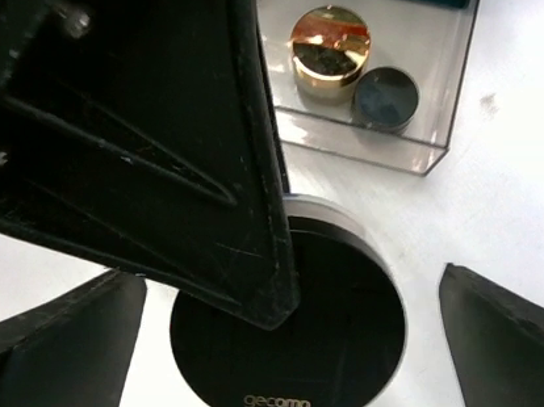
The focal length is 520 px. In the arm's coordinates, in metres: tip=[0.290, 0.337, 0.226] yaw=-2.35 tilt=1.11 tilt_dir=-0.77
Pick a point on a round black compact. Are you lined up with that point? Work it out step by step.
Round black compact: at (306, 342)
Going straight down, the gripper lands at: (288, 274)
Error right in the picture ≈ 0.005 m
Error up in the picture ≈ -0.019 m
Picture right, in the arm's axes = (cos(yaw), sin(yaw)) = (cos(-2.35), sin(-2.35)) = (-0.703, -0.711)
Picture up, in the arm's axes = (-sin(yaw), cos(yaw)) = (0.711, -0.703)
Move = error right × picture right + error up × picture up = 0.005 × (-0.703, -0.711) + (-0.019) × (0.711, -0.703) = (-0.017, 0.010) m
Goal = tip + move = (0.290, 0.337) + (-0.017, 0.010) = (0.273, 0.347) m
Distance to move = √((-0.017)² + 0.010²) = 0.01972 m
Lined up (within 0.02 m)? 0.01972 < 0.02, so yes
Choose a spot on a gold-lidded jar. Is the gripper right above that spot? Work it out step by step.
Gold-lidded jar: at (326, 49)
Going straight down, the gripper lands at: (288, 274)
Error right in the picture ≈ 0.018 m
Error up in the picture ≈ 0.171 m
Picture right, in the arm's axes = (cos(yaw), sin(yaw)) = (cos(-2.35), sin(-2.35)) = (-0.703, -0.711)
Picture up, in the arm's axes = (-sin(yaw), cos(yaw)) = (0.711, -0.703)
Move = error right × picture right + error up × picture up = 0.018 × (-0.703, -0.711) + 0.171 × (0.711, -0.703) = (0.109, -0.133) m
Goal = tip + move = (0.290, 0.337) + (0.109, -0.133) = (0.399, 0.204) m
Distance to move = √(0.109² + (-0.133)²) = 0.172 m
Lined up (within 0.02 m)? 0.172 ≥ 0.02, so no
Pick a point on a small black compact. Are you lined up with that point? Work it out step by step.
Small black compact: at (385, 96)
Going straight down, the gripper lands at: (288, 274)
Error right in the picture ≈ 0.059 m
Error up in the picture ≈ 0.142 m
Picture right, in the arm's axes = (cos(yaw), sin(yaw)) = (cos(-2.35), sin(-2.35)) = (-0.703, -0.711)
Picture up, in the arm's axes = (-sin(yaw), cos(yaw)) = (0.711, -0.703)
Move = error right × picture right + error up × picture up = 0.059 × (-0.703, -0.711) + 0.142 × (0.711, -0.703) = (0.059, -0.142) m
Goal = tip + move = (0.290, 0.337) + (0.059, -0.142) = (0.349, 0.195) m
Distance to move = √(0.059² + (-0.142)²) = 0.154 m
Lined up (within 0.02 m)? 0.154 ≥ 0.02, so no
